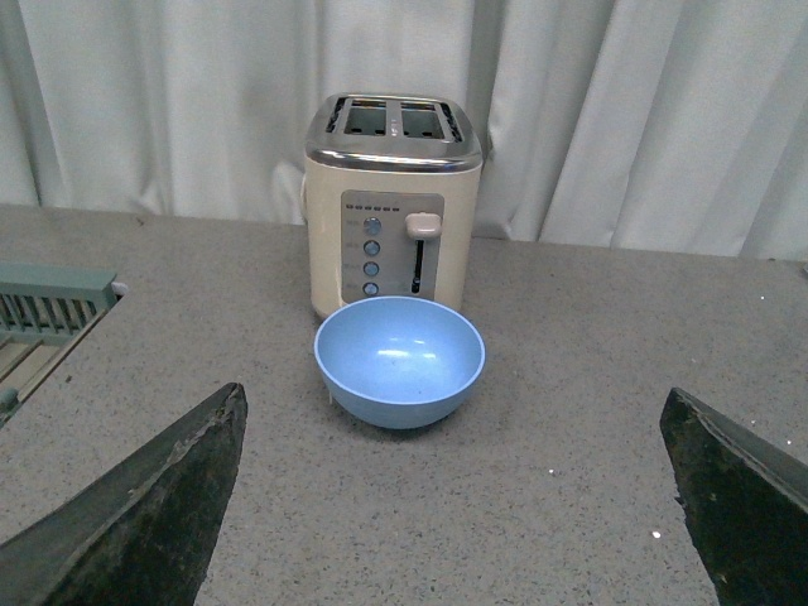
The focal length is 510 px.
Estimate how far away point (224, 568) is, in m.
0.302
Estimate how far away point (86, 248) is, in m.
0.634
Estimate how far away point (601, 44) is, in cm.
56.0
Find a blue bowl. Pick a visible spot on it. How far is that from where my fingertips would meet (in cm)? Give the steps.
Where the fingertips would meet: pixel (454, 402), depth ≈ 10.2 cm
Blue bowl: pixel (399, 359), depth ≈ 46.3 cm
Forward = object depth − fingertip depth = 46.3 − 10.2 = 36.1 cm
Right of the fingertips ≈ -1.4 cm
Down from the fingertips ≈ 2.6 cm
Total distance = √(forward² + right² + down²) = √(36.1² + (-1.4)² + 2.6²) = 36.2 cm
